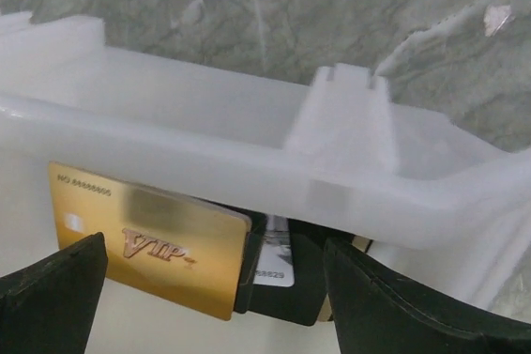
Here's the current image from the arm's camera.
Input: Which way does the orange-yellow credit card @ column 175, row 238 travel if it's shoved inward, toward the photo's middle, left or right?
Output: right
Input: For the slowest grab of the orange-yellow credit card @ column 175, row 238, should the gripper parked at the right or left edge of the picture be used?
Output: right
